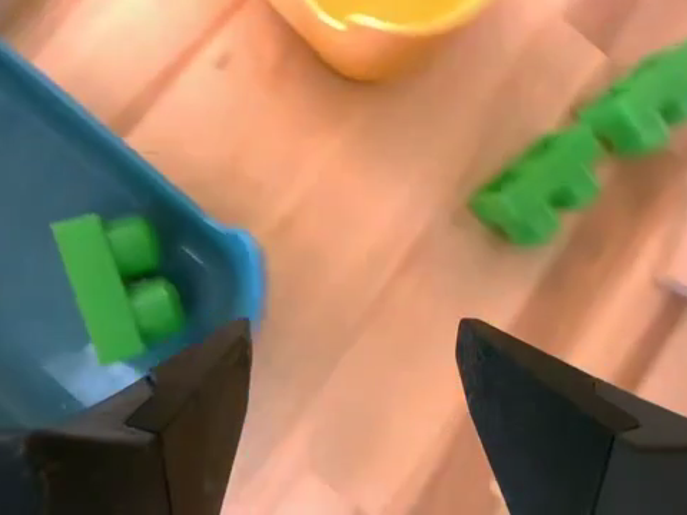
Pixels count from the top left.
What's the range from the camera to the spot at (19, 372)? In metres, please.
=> 0.211 m
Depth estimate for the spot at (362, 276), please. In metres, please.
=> 0.248 m
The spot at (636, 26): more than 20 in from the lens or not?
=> no
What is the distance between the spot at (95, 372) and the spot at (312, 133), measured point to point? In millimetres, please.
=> 163 mm
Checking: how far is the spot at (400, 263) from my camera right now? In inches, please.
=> 10.0 in
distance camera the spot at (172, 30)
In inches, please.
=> 9.4 in
